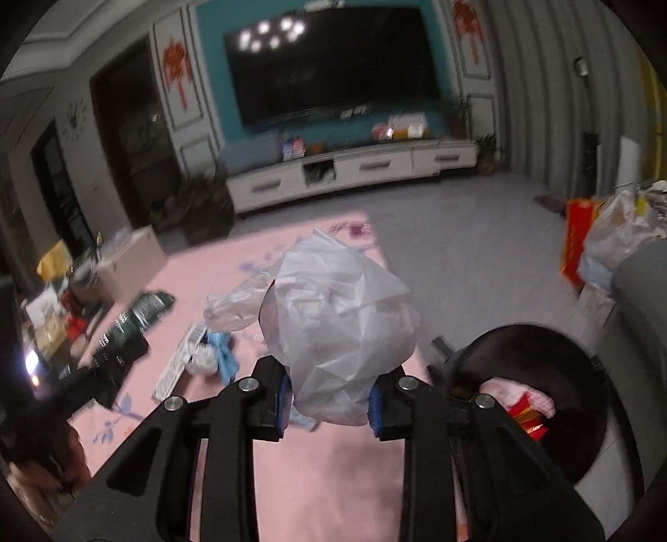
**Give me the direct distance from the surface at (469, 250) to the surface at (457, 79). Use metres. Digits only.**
1.74

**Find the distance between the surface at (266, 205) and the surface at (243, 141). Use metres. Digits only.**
0.55

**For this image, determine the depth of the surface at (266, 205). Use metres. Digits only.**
1.91

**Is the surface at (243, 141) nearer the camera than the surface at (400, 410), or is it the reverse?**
surface at (400, 410)

